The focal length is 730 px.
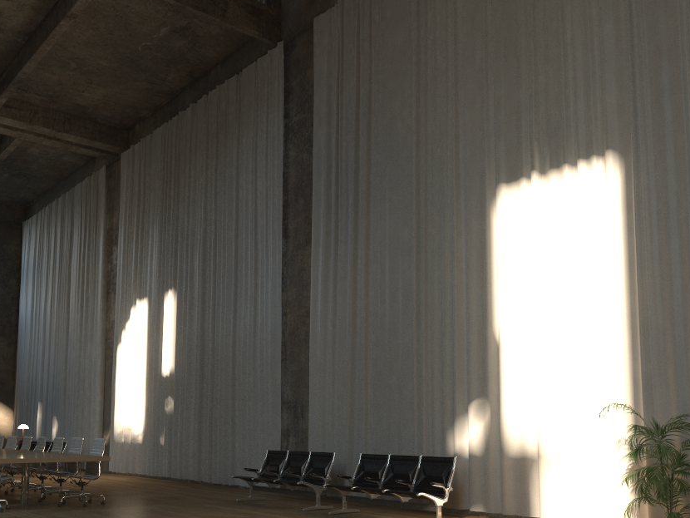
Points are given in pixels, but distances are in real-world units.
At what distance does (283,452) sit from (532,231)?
5.34 metres

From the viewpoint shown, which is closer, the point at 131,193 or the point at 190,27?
the point at 190,27

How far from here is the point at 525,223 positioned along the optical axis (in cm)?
959

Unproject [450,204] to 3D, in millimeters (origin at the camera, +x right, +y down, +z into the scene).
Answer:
(1516, -776, 10709)

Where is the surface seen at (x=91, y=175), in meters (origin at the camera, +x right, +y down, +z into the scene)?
(-7.59, -2.44, 22.34)

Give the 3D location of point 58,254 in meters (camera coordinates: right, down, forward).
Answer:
(-9.17, -0.14, 23.63)

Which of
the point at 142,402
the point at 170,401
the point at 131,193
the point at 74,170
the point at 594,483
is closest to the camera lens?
the point at 594,483

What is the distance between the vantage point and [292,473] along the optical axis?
10.8m

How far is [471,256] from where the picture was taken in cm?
1016

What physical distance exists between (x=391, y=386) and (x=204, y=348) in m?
5.99

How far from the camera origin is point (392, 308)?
36.9ft

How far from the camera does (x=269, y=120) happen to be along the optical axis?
1482cm

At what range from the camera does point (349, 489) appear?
965 cm

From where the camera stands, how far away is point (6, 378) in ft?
86.0

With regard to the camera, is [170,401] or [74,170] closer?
[170,401]

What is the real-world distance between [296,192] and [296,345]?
9.54 ft

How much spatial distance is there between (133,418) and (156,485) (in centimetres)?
321

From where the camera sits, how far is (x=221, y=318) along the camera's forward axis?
15.2m

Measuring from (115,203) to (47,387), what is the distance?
22.1 feet

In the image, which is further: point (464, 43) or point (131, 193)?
point (131, 193)

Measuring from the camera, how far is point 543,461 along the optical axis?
8.68 meters

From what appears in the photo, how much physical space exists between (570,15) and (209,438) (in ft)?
33.6

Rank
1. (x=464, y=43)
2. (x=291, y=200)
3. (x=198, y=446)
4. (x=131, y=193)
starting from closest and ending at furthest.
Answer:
(x=464, y=43) → (x=291, y=200) → (x=198, y=446) → (x=131, y=193)
